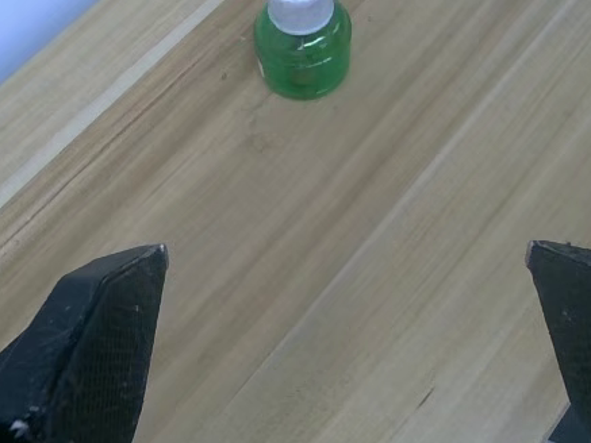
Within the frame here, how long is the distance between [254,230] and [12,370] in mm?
179

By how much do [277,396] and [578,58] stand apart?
0.708 feet

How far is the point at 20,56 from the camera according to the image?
28.9cm

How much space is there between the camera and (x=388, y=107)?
25.6 cm

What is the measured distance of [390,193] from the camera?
0.241m

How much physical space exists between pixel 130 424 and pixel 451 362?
0.541 ft

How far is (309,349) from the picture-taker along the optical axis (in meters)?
0.221

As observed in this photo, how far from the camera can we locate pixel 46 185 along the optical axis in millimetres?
257

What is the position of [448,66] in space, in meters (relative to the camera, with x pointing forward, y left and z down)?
(0.262, -0.076, -0.077)

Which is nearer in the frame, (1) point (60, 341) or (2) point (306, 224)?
(1) point (60, 341)

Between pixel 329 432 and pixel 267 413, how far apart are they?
0.085 feet

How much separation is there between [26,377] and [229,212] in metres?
0.184

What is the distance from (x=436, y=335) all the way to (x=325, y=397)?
0.171 feet

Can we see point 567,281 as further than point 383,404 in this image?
No

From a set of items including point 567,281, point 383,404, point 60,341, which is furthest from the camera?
point 383,404

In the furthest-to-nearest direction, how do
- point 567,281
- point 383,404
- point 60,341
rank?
1. point 383,404
2. point 567,281
3. point 60,341

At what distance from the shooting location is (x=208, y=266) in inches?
9.28

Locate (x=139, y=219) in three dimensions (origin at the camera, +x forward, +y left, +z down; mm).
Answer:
(246, 71, -1)

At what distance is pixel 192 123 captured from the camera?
261mm

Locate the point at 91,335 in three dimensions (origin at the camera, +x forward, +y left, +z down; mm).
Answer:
(68, 26, 15)

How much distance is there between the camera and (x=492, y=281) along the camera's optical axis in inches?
8.86

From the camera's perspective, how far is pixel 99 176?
25.6 cm

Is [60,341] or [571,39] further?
[571,39]
